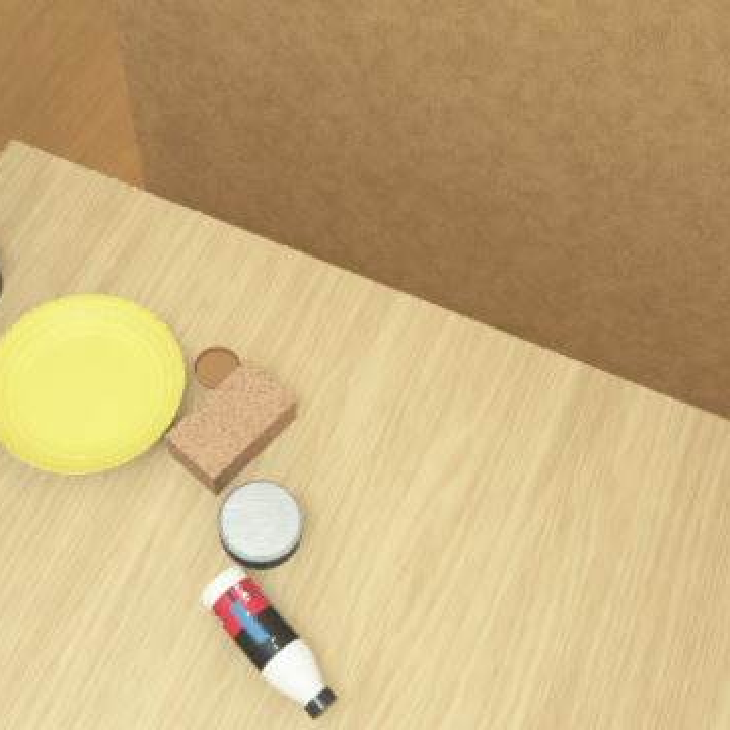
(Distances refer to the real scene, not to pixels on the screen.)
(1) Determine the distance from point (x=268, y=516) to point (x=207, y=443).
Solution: 10 centimeters.
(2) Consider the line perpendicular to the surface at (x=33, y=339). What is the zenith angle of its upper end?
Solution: 23 degrees.
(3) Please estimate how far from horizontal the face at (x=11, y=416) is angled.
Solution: 22 degrees.
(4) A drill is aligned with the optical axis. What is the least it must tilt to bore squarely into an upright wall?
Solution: 61 degrees.
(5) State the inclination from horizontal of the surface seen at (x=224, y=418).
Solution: 0 degrees.
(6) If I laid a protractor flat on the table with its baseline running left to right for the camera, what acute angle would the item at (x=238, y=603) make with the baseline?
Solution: 48 degrees.
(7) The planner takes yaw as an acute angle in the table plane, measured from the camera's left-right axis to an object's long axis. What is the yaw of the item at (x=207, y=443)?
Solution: 49 degrees.
